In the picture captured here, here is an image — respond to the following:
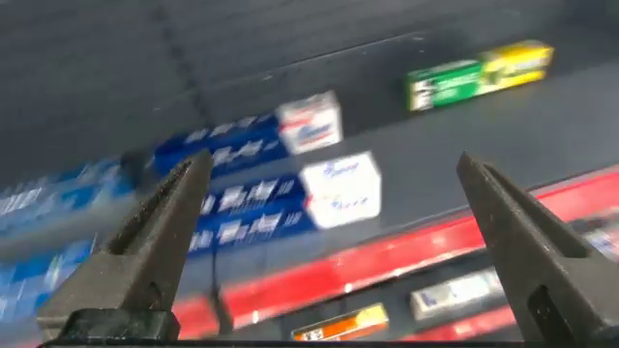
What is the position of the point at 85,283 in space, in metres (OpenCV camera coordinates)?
(-0.048, 0.023, 0.069)

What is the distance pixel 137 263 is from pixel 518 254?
0.324 feet

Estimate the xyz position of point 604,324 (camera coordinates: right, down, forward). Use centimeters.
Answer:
(5.9, 2.9, 6.2)

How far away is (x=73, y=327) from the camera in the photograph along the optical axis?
0.206 ft

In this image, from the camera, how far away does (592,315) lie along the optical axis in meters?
0.064

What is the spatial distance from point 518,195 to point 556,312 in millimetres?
36

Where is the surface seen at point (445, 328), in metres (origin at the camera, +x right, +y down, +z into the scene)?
(0.271, 0.297, 0.619)

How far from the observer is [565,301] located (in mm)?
70

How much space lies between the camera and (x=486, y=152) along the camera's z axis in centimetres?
38.9

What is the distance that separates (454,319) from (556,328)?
645 mm

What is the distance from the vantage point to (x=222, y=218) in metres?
0.301

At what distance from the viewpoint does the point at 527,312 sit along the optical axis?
8.4 centimetres

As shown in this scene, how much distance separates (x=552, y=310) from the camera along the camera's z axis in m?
0.075

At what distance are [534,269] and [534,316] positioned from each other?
0.012 metres

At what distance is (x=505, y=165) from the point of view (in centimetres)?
37.0

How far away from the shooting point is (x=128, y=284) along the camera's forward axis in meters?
0.069
